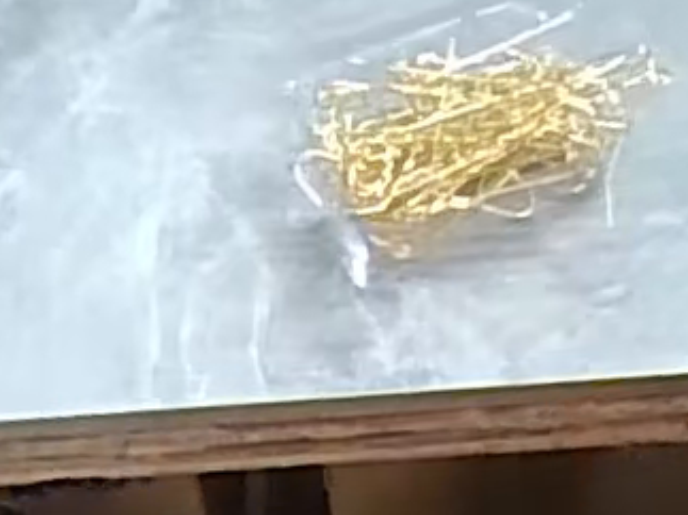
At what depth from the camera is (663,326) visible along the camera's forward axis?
1.024ft

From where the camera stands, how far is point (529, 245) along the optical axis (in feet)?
1.083

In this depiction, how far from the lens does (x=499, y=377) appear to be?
304 millimetres

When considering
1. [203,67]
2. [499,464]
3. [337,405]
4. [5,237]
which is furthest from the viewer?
[499,464]

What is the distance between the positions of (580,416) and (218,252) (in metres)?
0.100

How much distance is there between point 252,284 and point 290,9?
4.07 inches

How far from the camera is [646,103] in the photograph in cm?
35.4

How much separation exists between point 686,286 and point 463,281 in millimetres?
56

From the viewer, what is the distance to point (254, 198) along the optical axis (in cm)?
34.5

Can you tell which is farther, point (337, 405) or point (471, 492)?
point (471, 492)

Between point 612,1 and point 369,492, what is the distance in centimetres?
51.3

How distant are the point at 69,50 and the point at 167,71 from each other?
3.1cm

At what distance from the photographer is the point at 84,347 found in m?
0.320

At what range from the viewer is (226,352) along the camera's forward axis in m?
0.315

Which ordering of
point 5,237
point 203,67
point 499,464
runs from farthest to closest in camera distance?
point 499,464, point 203,67, point 5,237

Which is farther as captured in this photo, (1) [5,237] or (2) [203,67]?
(2) [203,67]

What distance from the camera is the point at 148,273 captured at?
332 millimetres

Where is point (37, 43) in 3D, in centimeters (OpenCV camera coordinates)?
(-8.9, -6.3, 39.1)

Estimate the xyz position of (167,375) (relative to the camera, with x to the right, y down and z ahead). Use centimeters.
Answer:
(-4.2, 2.8, 31.2)

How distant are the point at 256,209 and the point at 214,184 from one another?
0.58 inches

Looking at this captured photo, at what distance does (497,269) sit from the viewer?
326 mm

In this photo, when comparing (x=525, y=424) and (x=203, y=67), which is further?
(x=203, y=67)

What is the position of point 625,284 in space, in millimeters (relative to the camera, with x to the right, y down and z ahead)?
(70, 7, 321)
